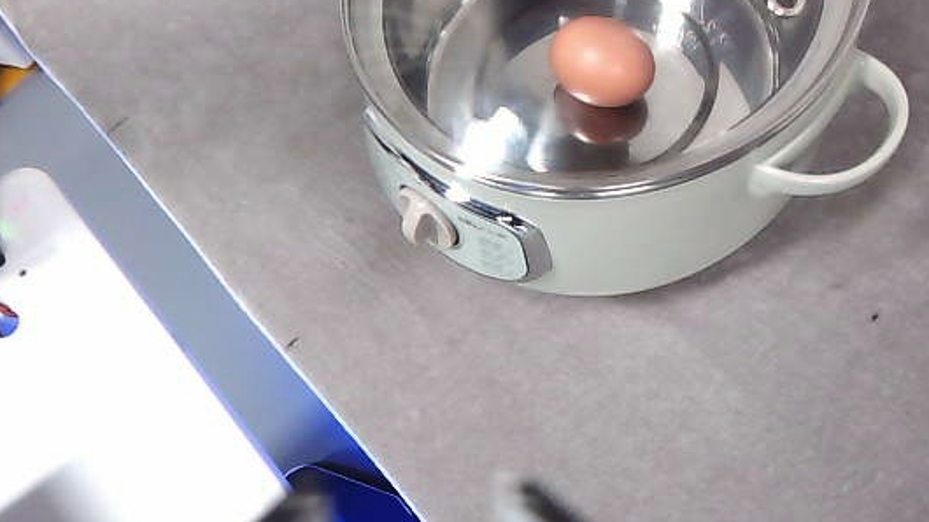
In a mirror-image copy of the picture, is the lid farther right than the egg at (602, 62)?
no
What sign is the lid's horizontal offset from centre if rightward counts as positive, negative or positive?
positive
